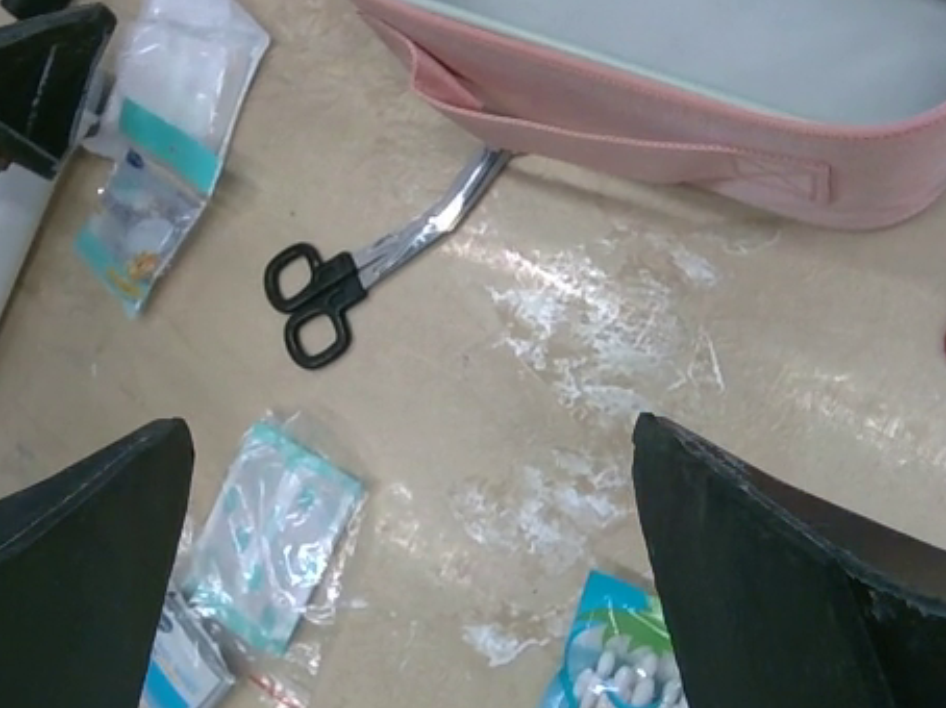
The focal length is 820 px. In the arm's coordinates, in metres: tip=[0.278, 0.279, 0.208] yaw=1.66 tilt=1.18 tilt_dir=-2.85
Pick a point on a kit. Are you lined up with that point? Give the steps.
Kit: pixel (696, 23)
Spot straight below the gripper: (625, 497)
Offset right in the image ≈ 0.044 m
Offset up in the image ≈ 0.186 m
Image right, in the arm's axes = (cos(yaw), sin(yaw)) = (cos(1.66), sin(1.66)) = (-0.089, 0.996)
Image up, in the arm's axes = (-sin(yaw), cos(yaw)) = (-0.996, -0.089)
Move = offset right * image right + offset up * image up = 0.044 * (-0.089, 0.996) + 0.186 * (-0.996, -0.089) = (-0.189, 0.027) m
Target = tip + move = (0.278, 0.279) + (-0.189, 0.027) = (0.089, 0.306) m
Distance to move = sqrt((-0.189)^2 + 0.027^2) = 0.191 m
Lined up (within 0.02 m)? 0.191 >= 0.02, so no
